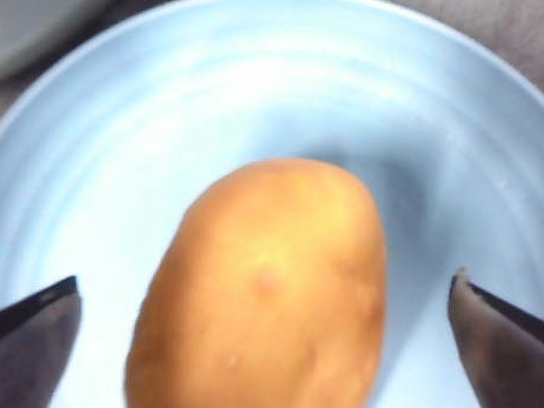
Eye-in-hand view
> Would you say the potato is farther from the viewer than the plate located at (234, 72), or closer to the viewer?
Closer
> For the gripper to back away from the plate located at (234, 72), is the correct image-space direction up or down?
Down
